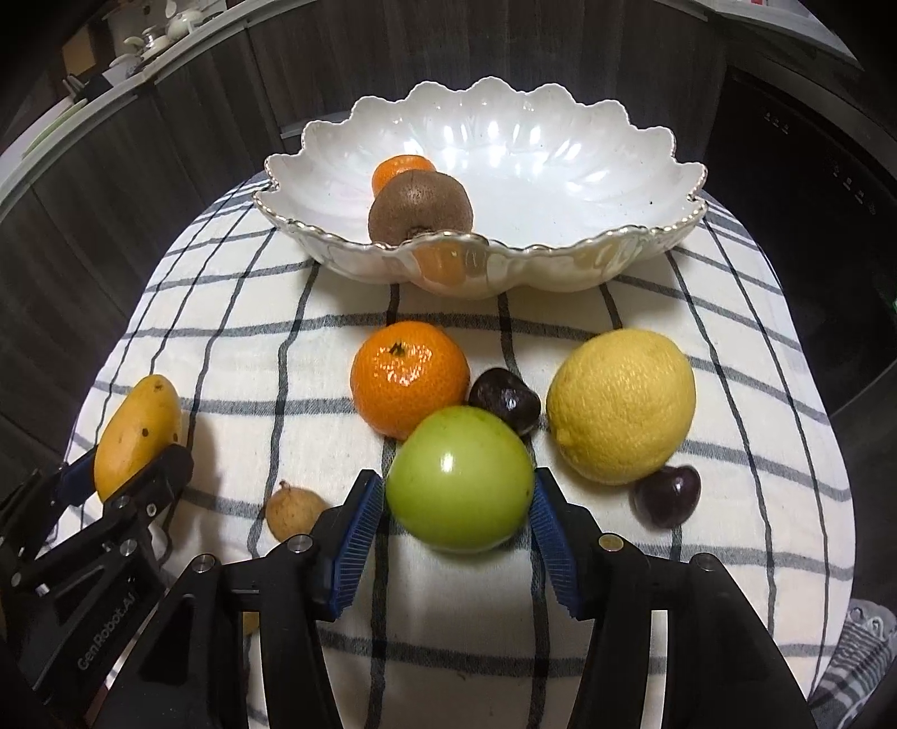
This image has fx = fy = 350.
in this photo, which way does the lemon have to slide to end up at the green apple: right or left?
(A) left (B) right
(A) left

Could you check if the lemon is to the left or right of the checked cloth @ <257, 335> in this image?
(A) right (B) left
(A) right

Seen in the photo, is the white bowl @ <574, 193> positioned left or right of the kiwi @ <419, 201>?
(A) right (B) left
(A) right

The green apple wider than 0.86 inches?
(A) No (B) Yes
(B) Yes

The green apple won't move. To reach it, does the white bowl @ <574, 193> go up or down in the image?
(A) up (B) down
(B) down

Up or down in the image: which way must the checked cloth @ <257, 335> move to reach the white bowl @ <574, 193>?
(A) up (B) down
(A) up

